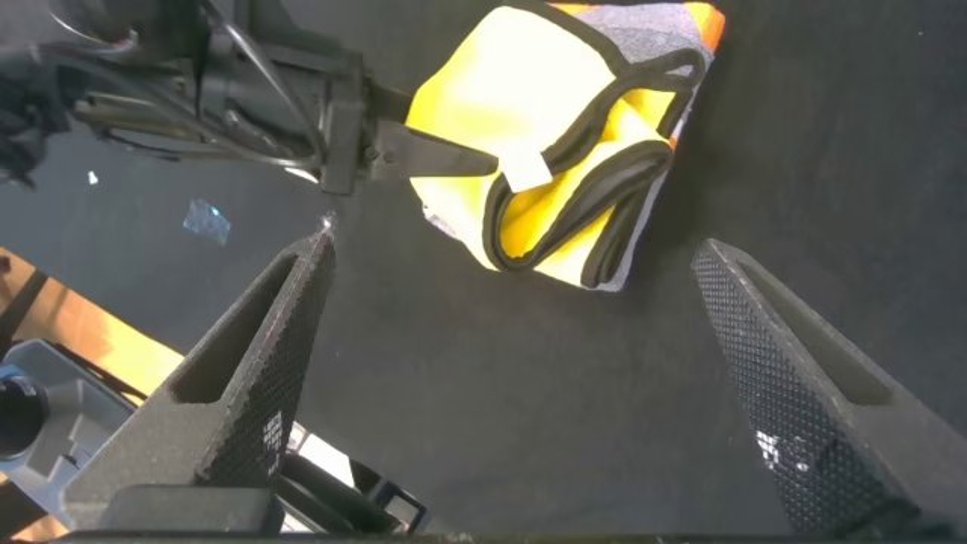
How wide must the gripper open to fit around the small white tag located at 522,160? 2.3 centimeters
